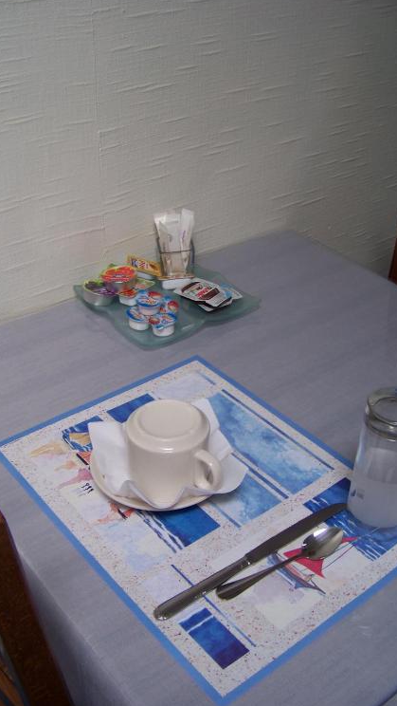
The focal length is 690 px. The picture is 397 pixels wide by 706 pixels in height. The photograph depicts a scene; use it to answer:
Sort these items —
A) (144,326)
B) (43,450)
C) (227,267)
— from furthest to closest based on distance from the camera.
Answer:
(227,267)
(144,326)
(43,450)

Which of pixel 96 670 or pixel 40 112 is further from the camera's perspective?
pixel 40 112

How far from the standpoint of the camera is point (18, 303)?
1.13m

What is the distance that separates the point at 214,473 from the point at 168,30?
0.72 meters

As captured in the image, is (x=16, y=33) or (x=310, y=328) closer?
(x=16, y=33)

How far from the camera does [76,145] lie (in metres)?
1.06

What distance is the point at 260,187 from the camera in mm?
1384

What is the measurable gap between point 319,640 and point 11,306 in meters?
0.72

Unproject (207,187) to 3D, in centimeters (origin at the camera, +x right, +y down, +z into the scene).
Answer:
(2, -31, 129)

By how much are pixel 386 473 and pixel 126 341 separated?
0.47 meters

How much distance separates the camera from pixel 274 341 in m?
1.07

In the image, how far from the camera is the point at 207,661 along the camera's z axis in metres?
0.63

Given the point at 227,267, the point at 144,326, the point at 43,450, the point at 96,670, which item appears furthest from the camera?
the point at 227,267

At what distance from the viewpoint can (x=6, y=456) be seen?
848 millimetres

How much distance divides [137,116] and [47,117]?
166mm

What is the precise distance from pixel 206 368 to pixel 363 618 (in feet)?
1.42

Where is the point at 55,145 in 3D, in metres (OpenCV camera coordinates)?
(-0.22, -0.31, 1.04)

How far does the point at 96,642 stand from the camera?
25.5 inches

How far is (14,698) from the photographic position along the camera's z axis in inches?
25.8

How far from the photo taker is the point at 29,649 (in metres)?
0.54

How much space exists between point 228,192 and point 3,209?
469mm

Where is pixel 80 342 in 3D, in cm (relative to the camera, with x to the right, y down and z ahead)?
(-18, -2, 106)
